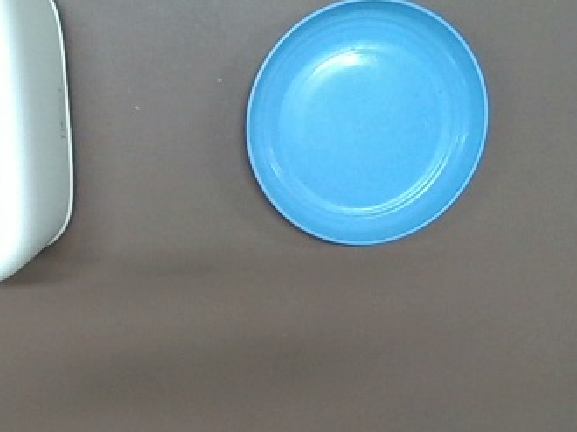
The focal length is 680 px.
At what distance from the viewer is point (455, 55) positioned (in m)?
0.58

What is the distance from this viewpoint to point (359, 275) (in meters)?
0.62

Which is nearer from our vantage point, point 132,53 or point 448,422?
point 132,53

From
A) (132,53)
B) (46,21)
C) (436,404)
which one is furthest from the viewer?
(436,404)

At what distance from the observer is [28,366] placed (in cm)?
59.6

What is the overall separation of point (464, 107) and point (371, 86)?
7.8cm

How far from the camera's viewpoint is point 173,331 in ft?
2.00

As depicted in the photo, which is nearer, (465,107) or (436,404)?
(465,107)

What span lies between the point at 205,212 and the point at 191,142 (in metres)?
0.06

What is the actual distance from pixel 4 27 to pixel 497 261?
45.6cm

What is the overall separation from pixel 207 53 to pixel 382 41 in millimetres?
143

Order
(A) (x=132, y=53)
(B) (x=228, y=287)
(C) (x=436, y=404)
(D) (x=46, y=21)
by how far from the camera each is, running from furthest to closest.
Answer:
(C) (x=436, y=404) → (B) (x=228, y=287) → (A) (x=132, y=53) → (D) (x=46, y=21)

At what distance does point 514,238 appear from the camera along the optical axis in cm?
63.6

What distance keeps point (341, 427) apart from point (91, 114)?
370 millimetres

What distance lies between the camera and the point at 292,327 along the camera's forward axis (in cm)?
62.3

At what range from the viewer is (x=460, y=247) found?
631 mm

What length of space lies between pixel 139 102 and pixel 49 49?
9.3cm

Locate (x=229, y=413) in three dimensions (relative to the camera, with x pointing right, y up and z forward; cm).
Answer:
(-5.6, -18.8, 63.0)

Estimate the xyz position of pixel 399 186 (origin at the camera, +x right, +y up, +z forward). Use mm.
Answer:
(93, 24, 605)

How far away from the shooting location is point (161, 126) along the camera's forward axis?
576mm

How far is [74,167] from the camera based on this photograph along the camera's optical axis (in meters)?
0.57

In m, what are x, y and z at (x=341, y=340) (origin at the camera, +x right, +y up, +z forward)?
(0.048, -0.115, 0.632)

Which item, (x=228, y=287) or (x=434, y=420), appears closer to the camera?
(x=228, y=287)
